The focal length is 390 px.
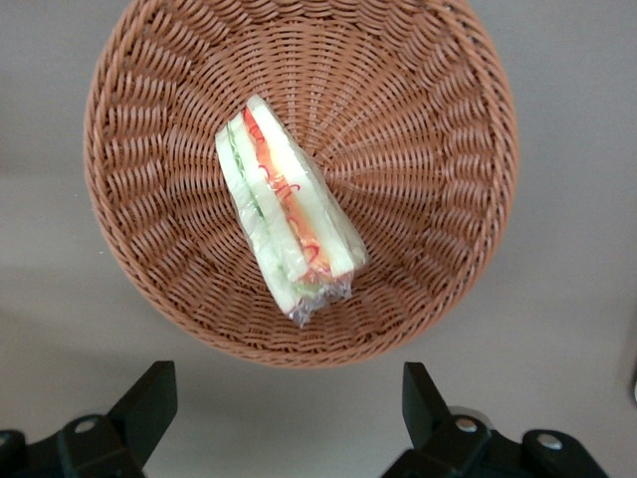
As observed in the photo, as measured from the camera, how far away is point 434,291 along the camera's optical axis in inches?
11.35

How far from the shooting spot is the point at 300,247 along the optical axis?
210mm

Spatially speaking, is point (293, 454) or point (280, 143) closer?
point (280, 143)

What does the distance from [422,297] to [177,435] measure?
293mm

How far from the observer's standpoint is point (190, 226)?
31.6 cm

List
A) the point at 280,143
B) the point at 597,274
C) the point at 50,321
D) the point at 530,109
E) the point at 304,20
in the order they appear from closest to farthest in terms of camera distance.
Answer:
the point at 280,143, the point at 304,20, the point at 530,109, the point at 597,274, the point at 50,321

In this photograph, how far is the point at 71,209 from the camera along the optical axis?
0.328 meters

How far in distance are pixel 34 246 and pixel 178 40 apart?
0.225m

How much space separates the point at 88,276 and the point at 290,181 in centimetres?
23.5

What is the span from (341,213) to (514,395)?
0.892 feet

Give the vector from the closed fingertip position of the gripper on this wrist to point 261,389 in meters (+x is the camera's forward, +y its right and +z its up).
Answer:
(0.212, -0.046, -0.090)

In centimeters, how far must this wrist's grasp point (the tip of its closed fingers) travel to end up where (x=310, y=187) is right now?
10.5

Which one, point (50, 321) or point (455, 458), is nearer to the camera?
point (455, 458)

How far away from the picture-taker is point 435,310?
286mm

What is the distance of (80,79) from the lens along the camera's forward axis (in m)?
0.296

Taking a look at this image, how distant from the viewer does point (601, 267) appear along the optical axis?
1.075ft

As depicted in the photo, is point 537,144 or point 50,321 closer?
point 537,144

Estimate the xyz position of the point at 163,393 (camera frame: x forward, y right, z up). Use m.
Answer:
(0.138, -0.056, -0.054)

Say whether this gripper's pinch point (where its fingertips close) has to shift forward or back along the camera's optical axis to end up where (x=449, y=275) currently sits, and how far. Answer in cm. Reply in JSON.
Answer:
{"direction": "forward", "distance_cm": 11.8}

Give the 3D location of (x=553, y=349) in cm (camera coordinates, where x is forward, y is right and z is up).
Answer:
(35.2, 21.3, -9.6)

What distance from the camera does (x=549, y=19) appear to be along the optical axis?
27.4cm

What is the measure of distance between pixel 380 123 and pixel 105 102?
0.187m

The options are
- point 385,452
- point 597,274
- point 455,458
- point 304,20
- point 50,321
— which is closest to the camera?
point 455,458

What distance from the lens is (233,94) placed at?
283 mm

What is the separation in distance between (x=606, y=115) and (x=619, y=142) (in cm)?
2.5

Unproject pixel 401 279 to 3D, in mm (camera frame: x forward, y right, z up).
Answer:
(314, 65, -28)

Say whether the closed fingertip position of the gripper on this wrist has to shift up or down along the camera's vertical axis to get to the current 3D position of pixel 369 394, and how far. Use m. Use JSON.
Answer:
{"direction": "down", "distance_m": 0.094}
